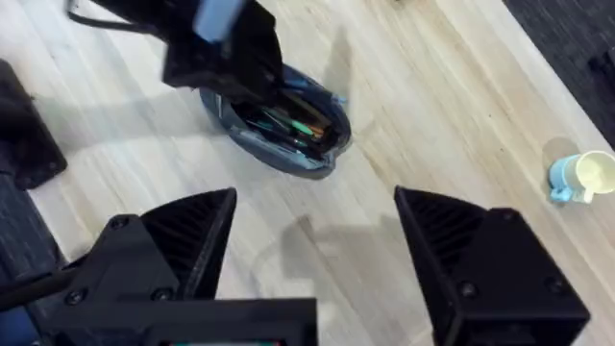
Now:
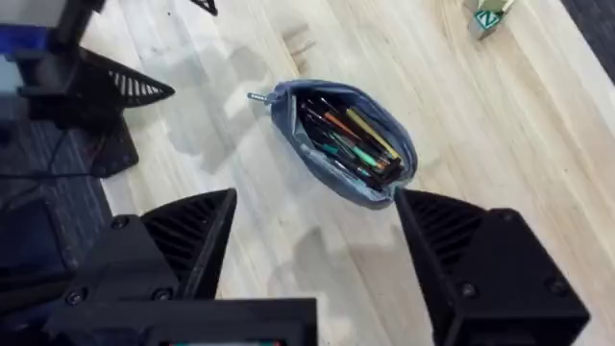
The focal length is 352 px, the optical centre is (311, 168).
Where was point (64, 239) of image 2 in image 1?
[15, 267]
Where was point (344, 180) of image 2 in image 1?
[277, 153]
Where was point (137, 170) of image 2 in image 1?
[68, 176]
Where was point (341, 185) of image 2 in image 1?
[276, 159]
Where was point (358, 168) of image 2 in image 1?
[295, 140]
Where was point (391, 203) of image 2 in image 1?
[332, 171]
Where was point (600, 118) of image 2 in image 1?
[514, 63]
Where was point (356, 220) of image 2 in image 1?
[301, 192]
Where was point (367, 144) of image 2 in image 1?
[300, 115]
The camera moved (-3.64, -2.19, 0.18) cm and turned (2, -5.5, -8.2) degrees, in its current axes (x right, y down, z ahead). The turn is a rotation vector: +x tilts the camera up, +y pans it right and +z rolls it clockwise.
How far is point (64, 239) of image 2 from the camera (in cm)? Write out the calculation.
Match in image 1: (15, 267)
Lens distortion: small
Corrected for the turn = (15, 267) rotated by (-2, 5.5, 8.2) degrees = (56, 234)
Disparity in x = 56 - 64 = -8 px, too small to triangulate
Depth: about 151.8 cm
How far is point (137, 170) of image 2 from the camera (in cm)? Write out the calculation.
Match in image 1: (68, 176)
Lens distortion: small
Corrected for the turn = (68, 176) rotated by (-2, 5.5, 8.2) degrees = (115, 157)
Disparity in x = 115 - 137 = -22 px
Pixels from centre = 115 - 311 = -196 px
Depth = (focal length * move right - pixels from centre * move ahead) / disparity = (352 * (-3.64) - (-196) * 0.18) / (-22) = (-1281.28 - (-35.28)) / (-22) = -1246 / (-22) = 56.6 cm
